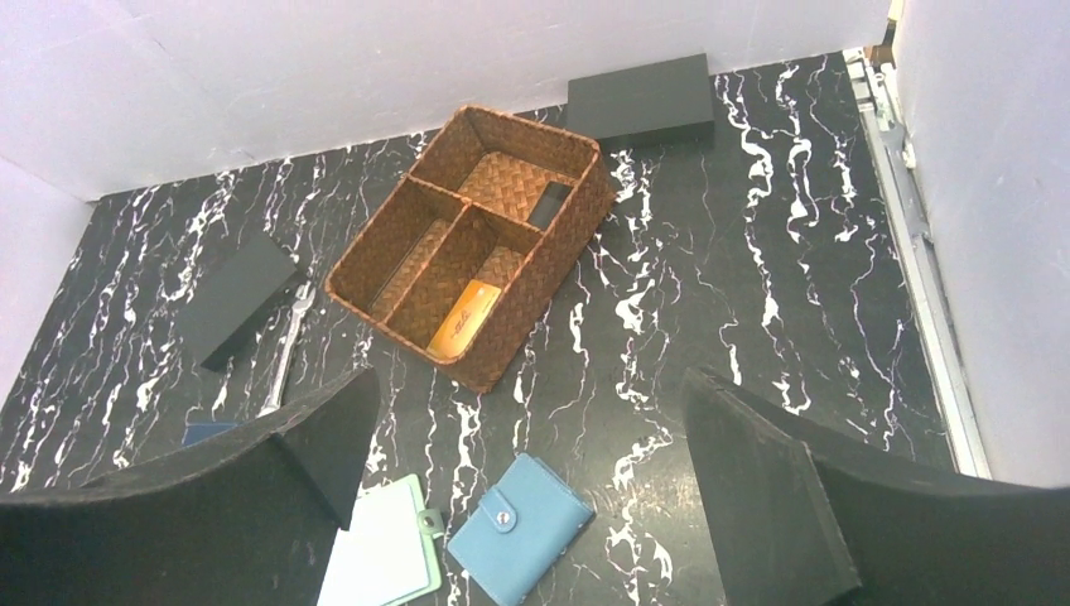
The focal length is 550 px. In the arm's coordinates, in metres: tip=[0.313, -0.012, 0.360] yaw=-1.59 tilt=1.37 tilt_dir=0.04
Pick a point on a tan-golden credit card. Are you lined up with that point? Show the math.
Tan-golden credit card: at (463, 318)
Going straight down, the gripper lands at: (659, 524)
Error right in the picture ≈ -0.174 m
Error up in the picture ≈ 0.207 m
Picture right, in the arm's axes = (cos(yaw), sin(yaw)) = (cos(-1.59), sin(-1.59)) = (-0.019, -1.000)
Picture up, in the arm's axes = (-sin(yaw), cos(yaw)) = (1.000, -0.019)
Move = error right × picture right + error up × picture up = -0.174 × (-0.019, -1.000) + 0.207 × (1.000, -0.019) = (0.210, 0.170) m
Target = tip + move = (0.313, -0.012) + (0.210, 0.170) = (0.523, 0.158) m
Length of the move = √(0.210² + 0.170²) = 0.270 m
Lined up (within 0.02 m)? 0.270 ≥ 0.02, so no
